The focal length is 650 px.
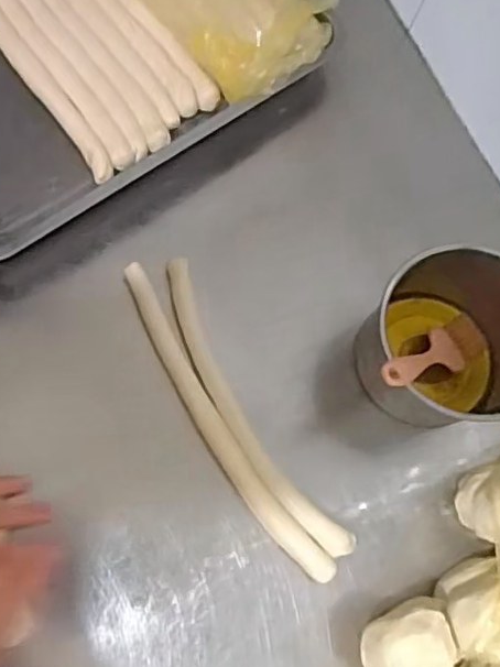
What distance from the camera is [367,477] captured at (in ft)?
1.983

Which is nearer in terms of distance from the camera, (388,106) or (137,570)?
(137,570)

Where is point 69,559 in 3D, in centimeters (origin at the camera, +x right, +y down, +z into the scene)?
(-15.1, 18.8, 52.0)

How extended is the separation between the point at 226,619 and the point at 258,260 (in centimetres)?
34.3

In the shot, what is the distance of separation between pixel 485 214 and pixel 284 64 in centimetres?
25.4

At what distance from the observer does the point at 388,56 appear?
2.369ft

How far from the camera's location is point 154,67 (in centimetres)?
64.2

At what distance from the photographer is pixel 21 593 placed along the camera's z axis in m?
0.447

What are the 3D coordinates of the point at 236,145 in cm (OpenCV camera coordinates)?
(-2.0, -20.0, 70.0)

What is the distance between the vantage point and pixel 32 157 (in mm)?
618

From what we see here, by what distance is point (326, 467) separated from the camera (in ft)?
2.033

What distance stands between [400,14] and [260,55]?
0.224 meters

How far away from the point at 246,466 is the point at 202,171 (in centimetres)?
31.5

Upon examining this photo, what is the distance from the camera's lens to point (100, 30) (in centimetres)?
65.5

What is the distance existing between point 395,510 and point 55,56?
1.795ft

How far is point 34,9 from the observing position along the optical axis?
0.660 m

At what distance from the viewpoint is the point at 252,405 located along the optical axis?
66.0 cm

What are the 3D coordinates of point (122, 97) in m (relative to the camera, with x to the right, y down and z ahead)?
(-0.130, -0.235, 0.637)

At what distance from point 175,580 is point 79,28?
0.549 metres
